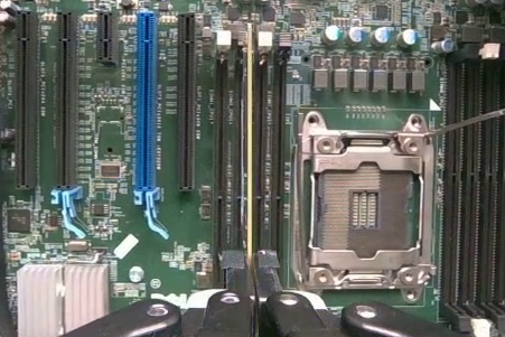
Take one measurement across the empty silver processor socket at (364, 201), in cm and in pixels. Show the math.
Physical span: about 8.3 cm
Endpoints: (362, 287), (367, 131)
Span in the image = sqrt((367 - 362)^2 + (287 - 131)^2) = 156 px
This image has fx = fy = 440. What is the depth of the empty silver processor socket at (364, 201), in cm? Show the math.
Distance = focal length * physical span / span in the image = 440 * 8.3 / 156 = 23.4 cm
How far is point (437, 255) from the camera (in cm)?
24.1
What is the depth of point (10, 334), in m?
0.226
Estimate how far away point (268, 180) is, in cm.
23.4
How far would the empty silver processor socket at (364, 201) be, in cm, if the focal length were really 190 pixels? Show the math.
Distance = focal length * physical span / span in the image = 190 * 8.3 / 156 = 10.1 cm
